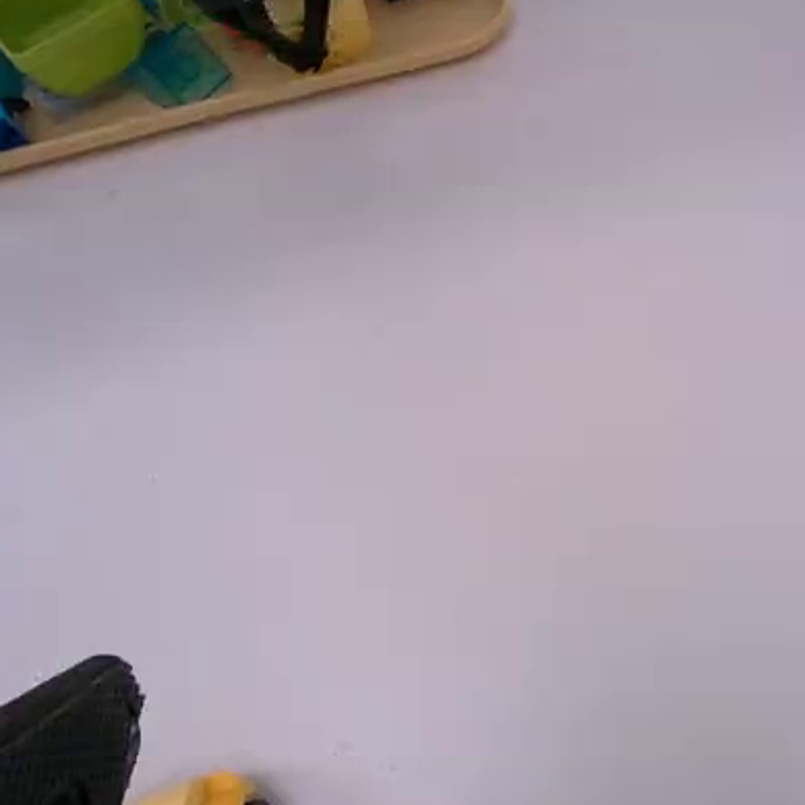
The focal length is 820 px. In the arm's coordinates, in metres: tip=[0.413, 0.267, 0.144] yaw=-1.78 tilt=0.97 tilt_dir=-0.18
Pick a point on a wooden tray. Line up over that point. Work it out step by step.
Wooden tray: pixel (441, 27)
Spot straight below the gripper: (559, 800)
Gap right in the image ≈ -0.050 m
Gap up in the image ≈ 0.360 m
Image right, in the arm's axes = (cos(yaw), sin(yaw)) = (cos(-1.78), sin(-1.78)) = (-0.208, -0.978)
Image up, in the arm's axes = (-sin(yaw), cos(yaw)) = (0.978, -0.208)
Move = gap right × image right + gap up × image up = -0.050 × (-0.208, -0.978) + 0.360 × (0.978, -0.208) = (0.362, -0.026) m
New position = tip + move = (0.413, 0.267) + (0.362, -0.026) = (0.775, 0.241) m
Distance to move = √(0.362² + (-0.026)²) = 0.363 m
Lined up before moving (within 0.02 m)? 0.363 ≥ 0.02, so no
